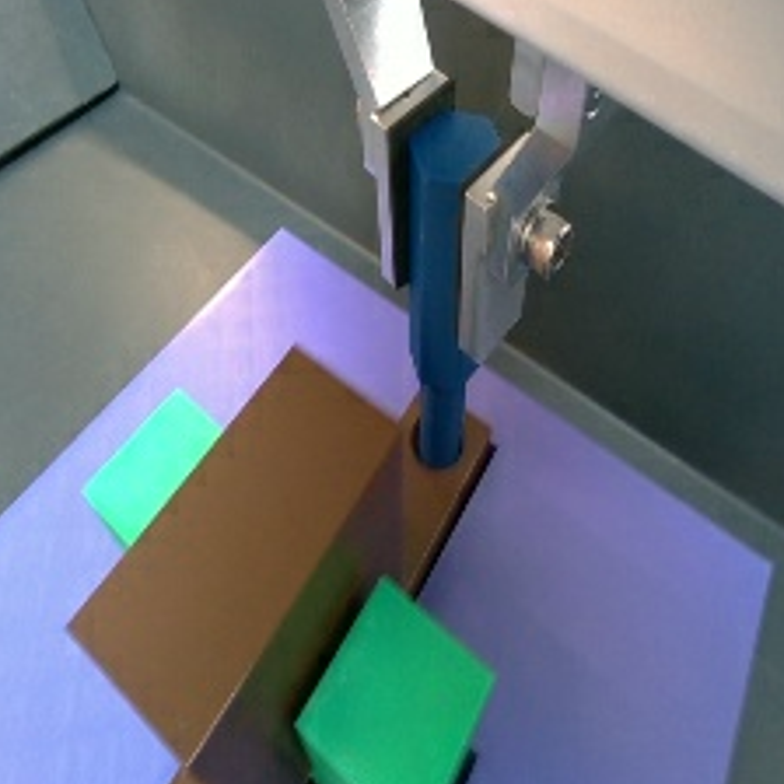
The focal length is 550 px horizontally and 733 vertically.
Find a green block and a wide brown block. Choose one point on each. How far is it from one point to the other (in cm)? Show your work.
Green block: at (390, 729), depth ≈ 11.0 cm
Wide brown block: at (222, 621), depth ≈ 9.3 cm
Offset across the image ≈ 3.5 cm
Depth offset = 11.0 − 9.3 = 1.7 cm
Straight-line distance = √(offset across the image² + depth offset²) = √(3.5² + 1.7²) = 3.9 cm
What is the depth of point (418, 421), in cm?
20.1
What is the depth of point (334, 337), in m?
0.230
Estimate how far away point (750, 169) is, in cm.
6.5
